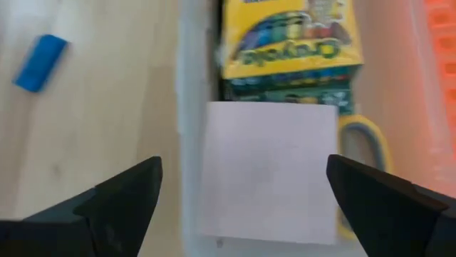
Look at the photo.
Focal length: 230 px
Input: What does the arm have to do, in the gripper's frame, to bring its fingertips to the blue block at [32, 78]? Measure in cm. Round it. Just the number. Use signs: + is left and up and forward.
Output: 17, 3, 9
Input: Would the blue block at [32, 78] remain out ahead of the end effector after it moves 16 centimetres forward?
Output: No
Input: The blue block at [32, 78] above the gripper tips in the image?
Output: Yes
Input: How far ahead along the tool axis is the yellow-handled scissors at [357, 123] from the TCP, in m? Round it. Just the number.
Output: 0.03
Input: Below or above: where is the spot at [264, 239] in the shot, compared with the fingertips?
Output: Below
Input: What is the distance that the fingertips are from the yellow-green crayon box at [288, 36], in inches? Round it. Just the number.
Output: 3
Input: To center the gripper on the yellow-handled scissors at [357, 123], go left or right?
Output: right
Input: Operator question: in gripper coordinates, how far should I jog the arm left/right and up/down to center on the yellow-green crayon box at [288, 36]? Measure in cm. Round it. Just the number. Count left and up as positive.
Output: -2, 6
